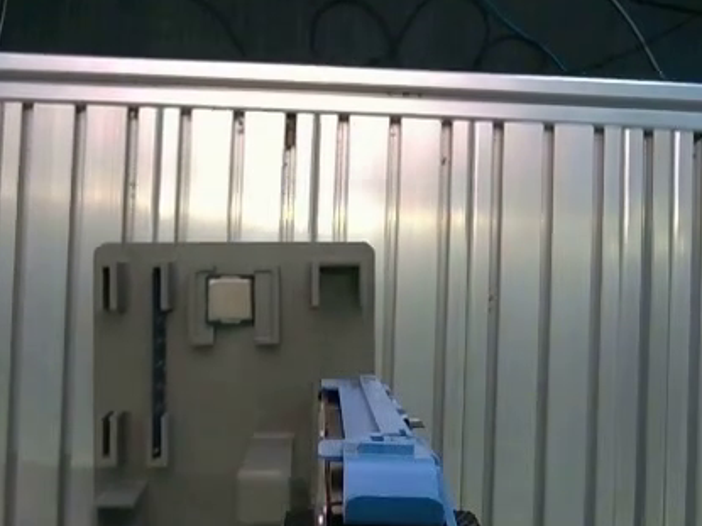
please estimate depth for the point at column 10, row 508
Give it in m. Its depth is about 0.485m.
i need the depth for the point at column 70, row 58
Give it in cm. The point at column 70, row 58 sits about 50.7cm away.
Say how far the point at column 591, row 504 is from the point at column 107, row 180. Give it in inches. Roughly 17.5in in a straight line.
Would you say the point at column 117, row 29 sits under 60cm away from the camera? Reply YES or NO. NO.
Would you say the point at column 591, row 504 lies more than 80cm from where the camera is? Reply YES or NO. NO.
